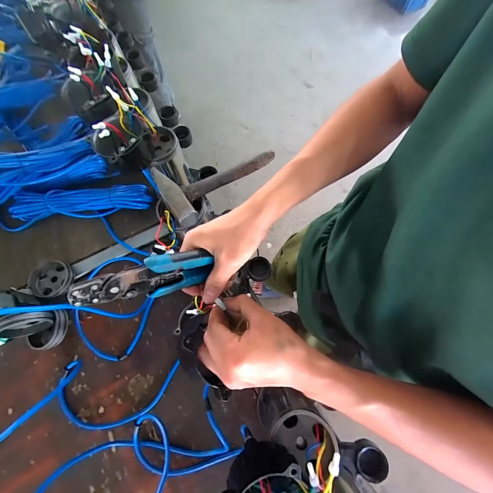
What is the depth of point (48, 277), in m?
0.537
